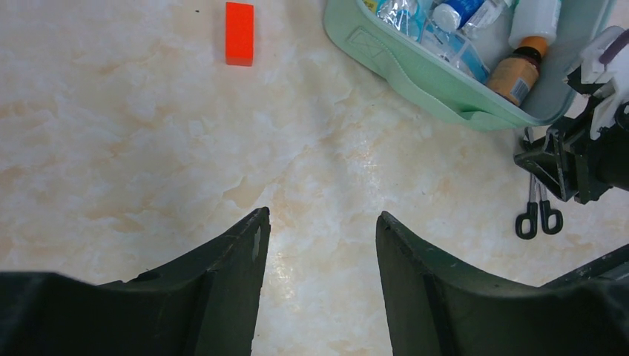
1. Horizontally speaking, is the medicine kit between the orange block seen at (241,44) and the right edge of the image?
yes
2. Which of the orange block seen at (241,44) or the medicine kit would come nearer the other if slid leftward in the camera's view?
the medicine kit
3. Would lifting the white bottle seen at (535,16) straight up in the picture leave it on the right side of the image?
yes
